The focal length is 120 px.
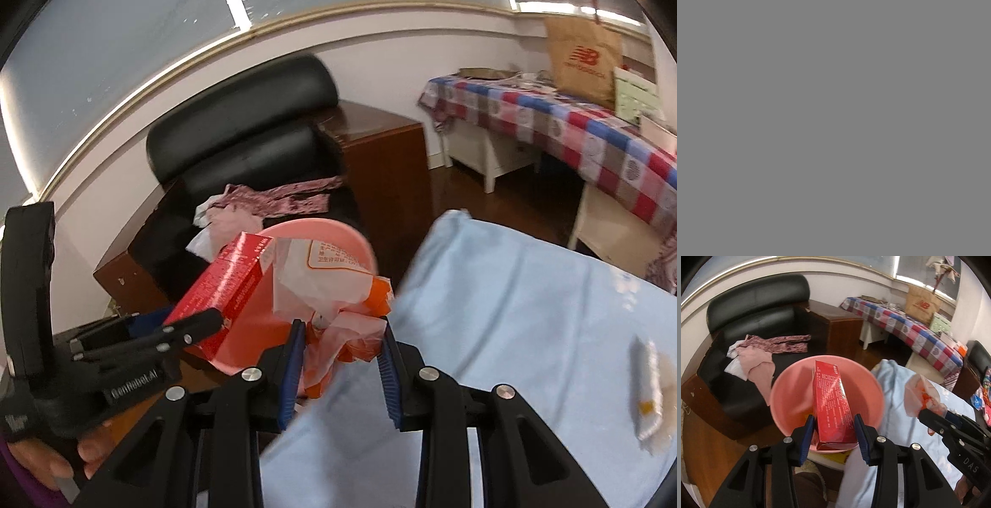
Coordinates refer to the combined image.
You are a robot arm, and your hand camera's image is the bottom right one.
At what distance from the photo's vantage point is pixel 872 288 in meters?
1.11

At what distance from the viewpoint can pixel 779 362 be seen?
0.49m

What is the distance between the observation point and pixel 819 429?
0.10 metres

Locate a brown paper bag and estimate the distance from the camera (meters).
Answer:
(922, 306), 0.738 meters

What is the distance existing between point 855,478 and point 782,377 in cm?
24.8

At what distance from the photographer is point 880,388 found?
0.24m

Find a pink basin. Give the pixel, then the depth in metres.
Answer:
[789,391], 0.275 metres

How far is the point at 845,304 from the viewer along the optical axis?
1106 mm

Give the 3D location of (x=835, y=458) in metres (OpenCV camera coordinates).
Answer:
(0.001, 0.251, 0.370)

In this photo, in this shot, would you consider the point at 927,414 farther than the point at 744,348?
No

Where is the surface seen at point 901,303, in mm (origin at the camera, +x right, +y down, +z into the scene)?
(961, -1213, 1212)

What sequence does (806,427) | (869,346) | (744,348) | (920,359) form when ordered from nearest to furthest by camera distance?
(806,427), (744,348), (920,359), (869,346)

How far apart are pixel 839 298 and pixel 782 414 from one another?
1.34 meters

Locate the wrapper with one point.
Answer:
(923, 395)

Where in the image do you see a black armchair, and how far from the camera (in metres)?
(758, 320), 0.567 metres

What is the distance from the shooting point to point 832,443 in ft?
0.32

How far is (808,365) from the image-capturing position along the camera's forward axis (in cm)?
29.2

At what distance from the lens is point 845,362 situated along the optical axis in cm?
29.5

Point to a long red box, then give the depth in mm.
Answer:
(834, 403), 132 mm

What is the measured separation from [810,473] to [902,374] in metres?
0.50

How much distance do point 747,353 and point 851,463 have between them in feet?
2.07

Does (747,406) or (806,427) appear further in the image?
(747,406)

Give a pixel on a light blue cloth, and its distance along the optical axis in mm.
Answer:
(897, 403), 258 mm
